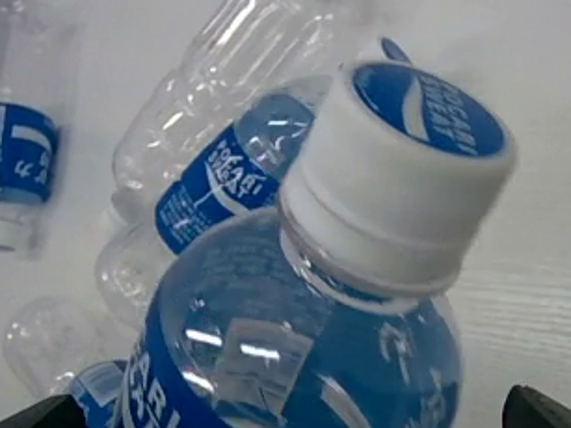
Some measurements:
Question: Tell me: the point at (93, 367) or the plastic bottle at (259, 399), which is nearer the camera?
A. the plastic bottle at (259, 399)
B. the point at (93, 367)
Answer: A.

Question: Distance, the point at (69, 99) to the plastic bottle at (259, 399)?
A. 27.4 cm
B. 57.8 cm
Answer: B.

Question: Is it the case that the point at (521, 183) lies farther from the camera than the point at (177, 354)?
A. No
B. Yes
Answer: B.

